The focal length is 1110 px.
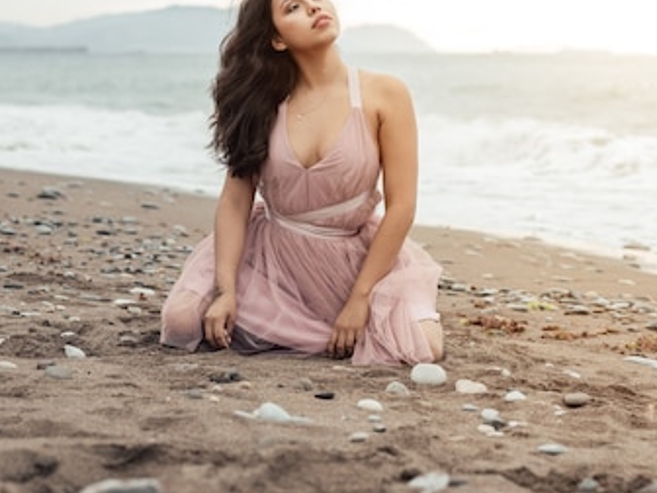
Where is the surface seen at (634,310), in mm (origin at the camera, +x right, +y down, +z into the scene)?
(1827, 381, 6557)

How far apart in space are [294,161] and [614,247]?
5.41 metres

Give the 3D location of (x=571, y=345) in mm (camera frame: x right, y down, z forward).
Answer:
(1173, 476, 5312)

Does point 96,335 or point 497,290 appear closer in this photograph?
point 96,335

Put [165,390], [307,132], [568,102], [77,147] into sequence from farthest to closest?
1. [568,102]
2. [77,147]
3. [307,132]
4. [165,390]

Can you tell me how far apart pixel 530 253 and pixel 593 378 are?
172 inches

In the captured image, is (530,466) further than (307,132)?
No

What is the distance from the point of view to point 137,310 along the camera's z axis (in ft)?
18.8

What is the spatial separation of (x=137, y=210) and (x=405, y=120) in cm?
605

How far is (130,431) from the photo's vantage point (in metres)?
3.29

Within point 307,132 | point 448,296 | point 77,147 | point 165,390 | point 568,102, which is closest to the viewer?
point 165,390

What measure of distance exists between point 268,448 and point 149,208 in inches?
304

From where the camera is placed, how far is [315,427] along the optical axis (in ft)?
11.2

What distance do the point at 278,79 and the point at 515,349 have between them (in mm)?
1605

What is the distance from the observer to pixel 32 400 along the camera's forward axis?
3674 millimetres

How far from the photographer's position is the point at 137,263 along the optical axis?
7.47m

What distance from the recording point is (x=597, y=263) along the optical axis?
849 centimetres

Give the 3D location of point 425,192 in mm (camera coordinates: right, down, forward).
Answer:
(1184, -658, 13573)

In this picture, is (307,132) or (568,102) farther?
(568,102)

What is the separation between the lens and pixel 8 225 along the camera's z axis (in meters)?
8.63

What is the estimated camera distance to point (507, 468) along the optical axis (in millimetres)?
3030

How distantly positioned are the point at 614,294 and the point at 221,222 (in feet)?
10.6

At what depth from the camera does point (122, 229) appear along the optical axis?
29.5 ft
